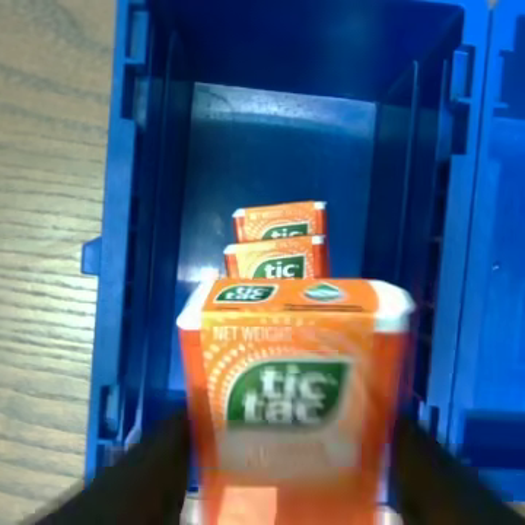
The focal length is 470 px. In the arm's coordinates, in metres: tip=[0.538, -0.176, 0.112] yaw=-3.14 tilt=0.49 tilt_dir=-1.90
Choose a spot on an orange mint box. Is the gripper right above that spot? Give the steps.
Orange mint box: at (292, 382)
Where the gripper would land: (282, 438)
Error right in the image ≈ 0.000 m
Error up in the image ≈ 0.015 m
Image right, in the arm's axes = (cos(yaw), sin(yaw)) = (cos(-3.14), sin(-3.14)) = (-1.000, -0.002)
Image up, in the arm's axes = (-sin(yaw), cos(yaw)) = (0.002, -1.000)
Move = error right × image right + error up × image up = 0.000 × (-1.000, -0.002) + 0.015 × (0.002, -1.000) = (0.000, -0.015) m
Goal = tip + move = (0.538, -0.176) + (0.000, -0.015) = (0.538, -0.191) m
Distance to move = √(0.000² + (-0.015)²) = 0.015 m
Lined up (within 0.02 m)? 0.015 < 0.02, so yes
